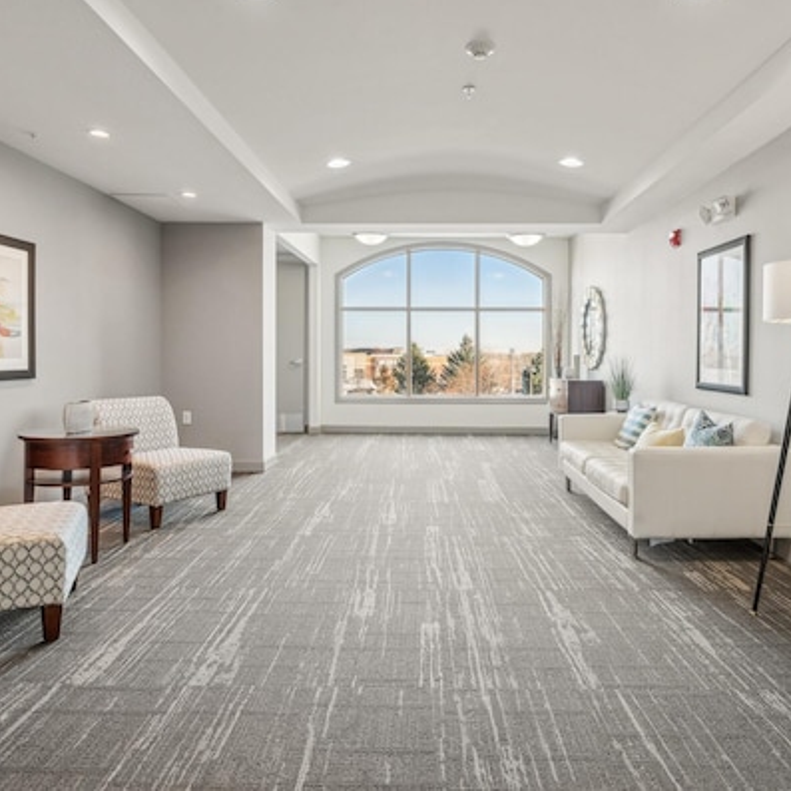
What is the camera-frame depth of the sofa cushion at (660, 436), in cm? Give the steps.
Edges: (637, 440), (684, 439)
Actual span across the line of sight ≈ 30.4 cm
Span in the image = √((684 - 637)² + (440 - 439)²) = 47 px
Focal length ≈ 670 px
Distance from the camera = focal length · actual span / span in the image = 670 · 30.4 / 47 = 433.4 cm
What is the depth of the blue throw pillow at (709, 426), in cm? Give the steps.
Edges: (686, 431), (734, 431)
Actual span across the line of sight ≈ 29.9 cm
Span in the image = 734 - 686 = 48 px
Distance from the camera = focal length · actual span / span in the image = 670 · 29.9 / 48 = 417.4 cm
